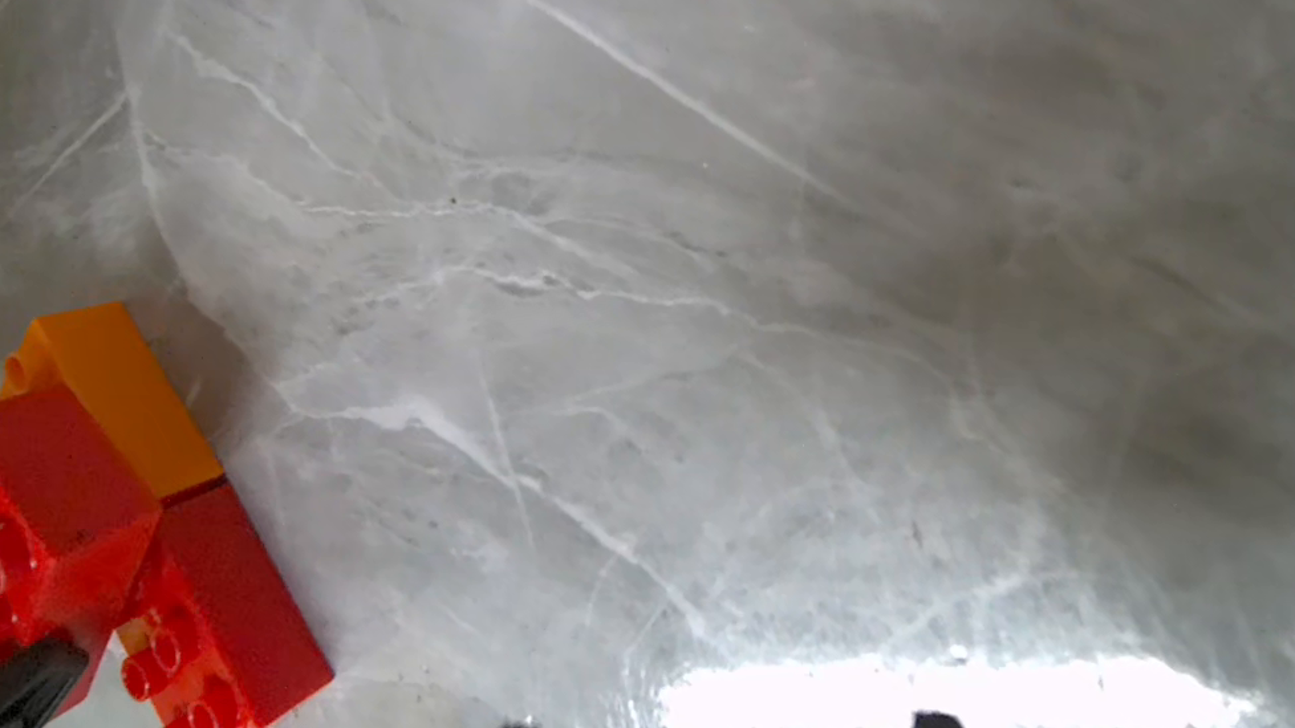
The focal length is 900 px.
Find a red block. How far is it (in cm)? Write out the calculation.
Pixel: (230, 663)
Edge pixels: (122, 676), (285, 587)
Apparent size = sqrt((285 - 122)**2 + (676 - 587)**2) = 186 px
Real size ~ 3.8 cm
Distance from the camera = focal length * real size / apparent size = 900 * 3.8 / 186 = 18.4 cm
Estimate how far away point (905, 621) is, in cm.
13.4
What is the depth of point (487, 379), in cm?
16.4
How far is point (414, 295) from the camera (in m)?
0.170
